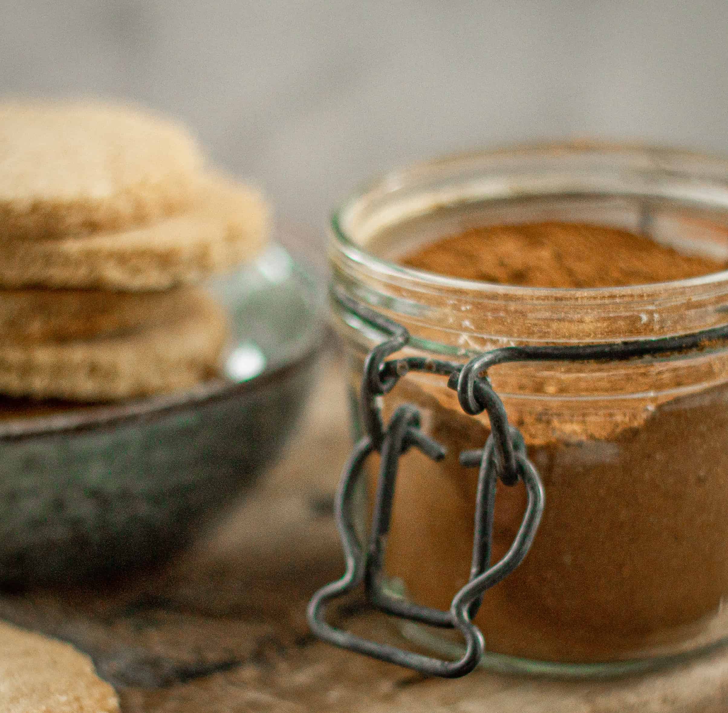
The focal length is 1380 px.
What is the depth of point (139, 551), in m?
0.270
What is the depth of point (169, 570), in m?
0.283
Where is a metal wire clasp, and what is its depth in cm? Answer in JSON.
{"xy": [389, 448], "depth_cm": 22.3}
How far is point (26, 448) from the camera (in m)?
0.246
